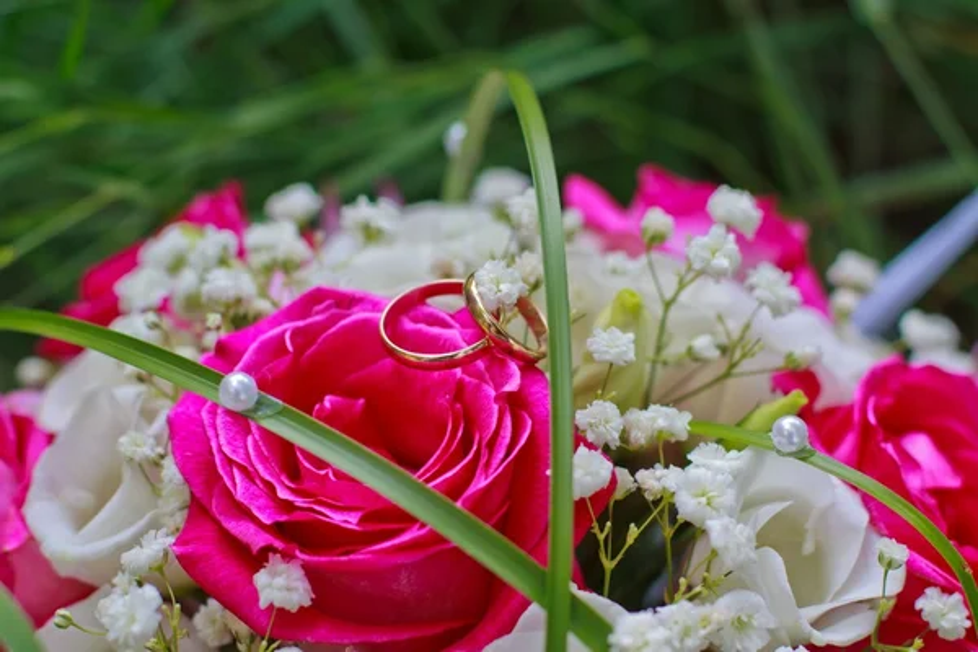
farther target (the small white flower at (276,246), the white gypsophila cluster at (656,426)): small white flower
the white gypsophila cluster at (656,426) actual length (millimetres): 12
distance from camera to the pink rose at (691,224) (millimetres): 420
